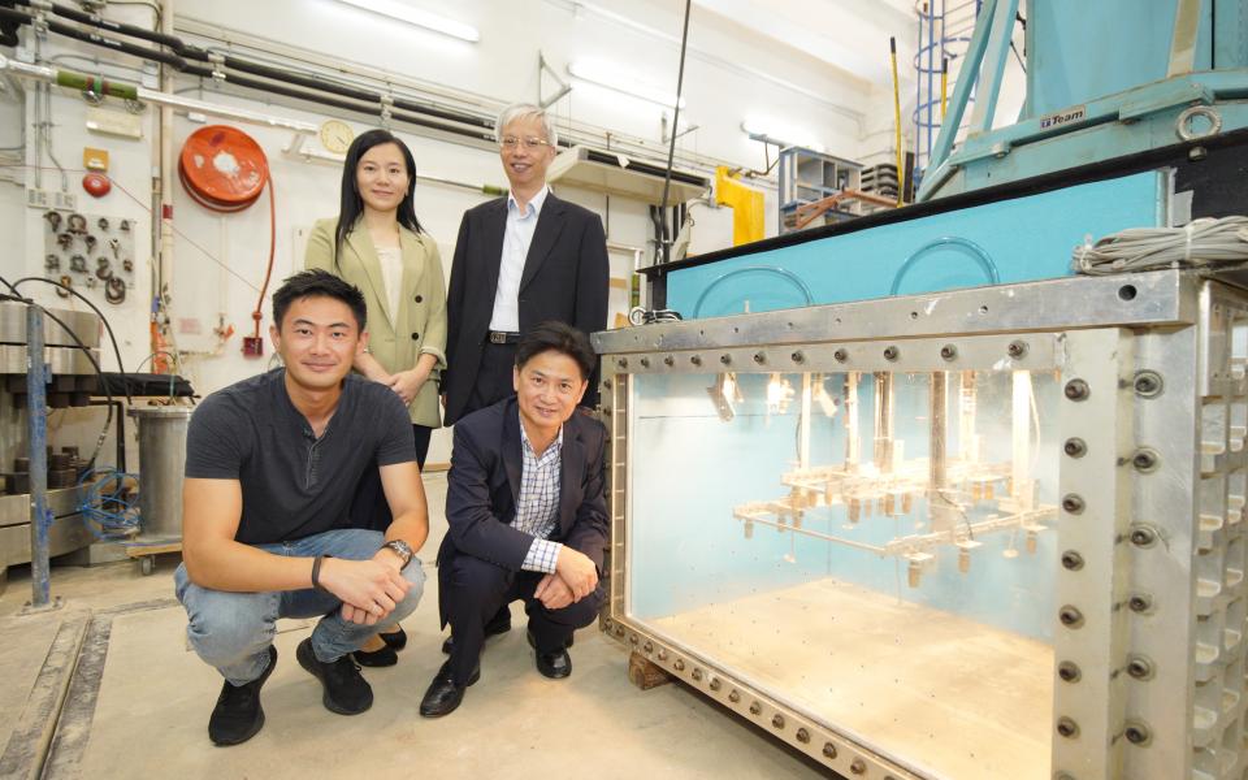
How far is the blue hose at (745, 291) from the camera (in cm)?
168.6
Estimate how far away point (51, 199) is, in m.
3.080
